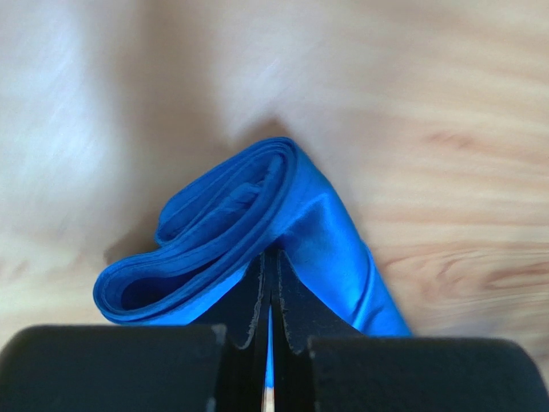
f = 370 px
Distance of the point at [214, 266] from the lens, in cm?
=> 12.9 centimetres
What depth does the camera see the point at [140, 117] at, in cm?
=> 11.1 centimetres
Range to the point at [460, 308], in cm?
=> 23.2 centimetres
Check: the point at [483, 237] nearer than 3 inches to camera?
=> No
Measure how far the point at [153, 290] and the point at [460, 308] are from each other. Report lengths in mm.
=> 190 millimetres
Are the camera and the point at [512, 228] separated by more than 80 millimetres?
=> Yes
